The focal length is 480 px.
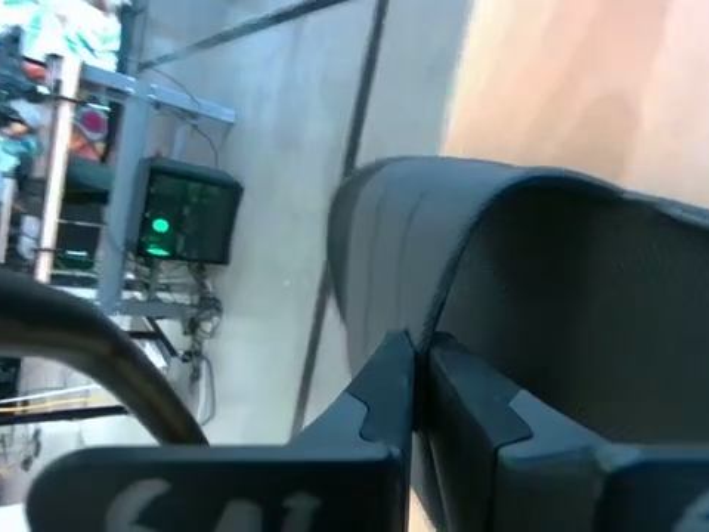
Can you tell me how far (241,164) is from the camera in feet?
8.325

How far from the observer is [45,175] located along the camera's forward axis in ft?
7.321

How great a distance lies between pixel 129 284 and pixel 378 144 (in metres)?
1.624

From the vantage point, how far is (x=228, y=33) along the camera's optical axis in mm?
2846

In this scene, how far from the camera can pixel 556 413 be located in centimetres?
6.5

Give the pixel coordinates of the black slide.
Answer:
(612, 296)

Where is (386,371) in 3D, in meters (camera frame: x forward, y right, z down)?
(0.082, 0.006, 0.018)

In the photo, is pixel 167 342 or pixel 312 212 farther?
pixel 167 342

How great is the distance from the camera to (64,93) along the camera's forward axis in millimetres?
2131

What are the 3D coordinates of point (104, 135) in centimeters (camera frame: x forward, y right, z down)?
(272.2, -138.9, -72.7)

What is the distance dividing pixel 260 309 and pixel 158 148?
1044mm

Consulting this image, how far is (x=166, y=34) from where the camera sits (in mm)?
3694

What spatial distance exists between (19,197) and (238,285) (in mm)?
1161

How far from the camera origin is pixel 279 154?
226.0 centimetres

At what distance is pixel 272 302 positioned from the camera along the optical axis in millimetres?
2189

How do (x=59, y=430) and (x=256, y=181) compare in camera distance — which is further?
(x=59, y=430)

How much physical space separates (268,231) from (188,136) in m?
0.816
